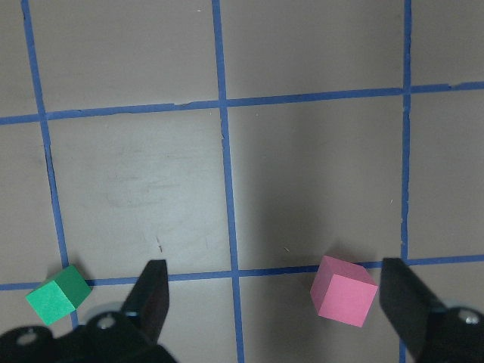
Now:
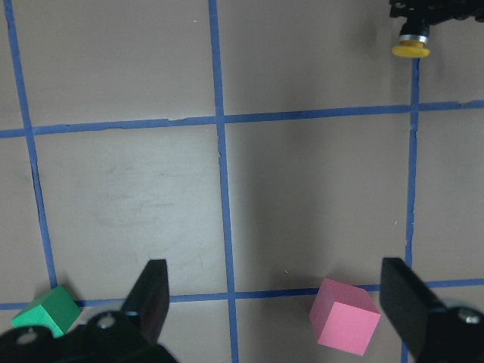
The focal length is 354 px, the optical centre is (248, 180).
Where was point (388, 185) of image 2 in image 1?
[383, 165]
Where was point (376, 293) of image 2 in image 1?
[375, 269]
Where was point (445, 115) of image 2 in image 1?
[437, 97]
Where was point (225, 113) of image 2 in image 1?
[228, 97]
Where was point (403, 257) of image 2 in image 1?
[399, 236]
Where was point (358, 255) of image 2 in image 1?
[356, 233]
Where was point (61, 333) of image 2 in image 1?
[73, 308]
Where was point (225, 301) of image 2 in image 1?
[229, 279]
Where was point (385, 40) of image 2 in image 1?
[378, 26]
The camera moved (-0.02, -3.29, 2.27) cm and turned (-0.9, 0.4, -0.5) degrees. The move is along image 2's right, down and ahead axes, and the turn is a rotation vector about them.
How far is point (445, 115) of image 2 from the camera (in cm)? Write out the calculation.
In image 1: (437, 97)
Lens distortion: small
With the camera's turn undone = (437, 97) rotated by (0.9, -0.4, 0.5) degrees = (435, 93)
Disparity in y = 93 − 115 = -22 px
Pixels from centre = 93 − 180 = -87 px
Depth = (focal length × move down − pixels from centre × move ahead) ÷ disparity = (354 × (-3.29) − (-87) × 2.27) ÷ (-22) = (-1164.66 − (-197.49)) ÷ (-22) = -967.17 ÷ (-22) = 44.0 cm
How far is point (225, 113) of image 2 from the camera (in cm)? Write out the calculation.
In image 1: (228, 97)
Lens distortion: small
With the camera's turn undone = (228, 97) rotated by (0.9, -0.4, 0.5) degrees = (226, 91)
Disparity in y = 91 − 113 = -22 px
Pixels from centre = 91 − 180 = -89 px
Depth = (focal length × move down − pixels from centre × move ahead) ÷ disparity = (354 × (-3.29) − (-89) × 2.27) ÷ (-22) = (-1164.66 − (-202.03)) ÷ (-22) = -962.63 ÷ (-22) = 43.8 cm
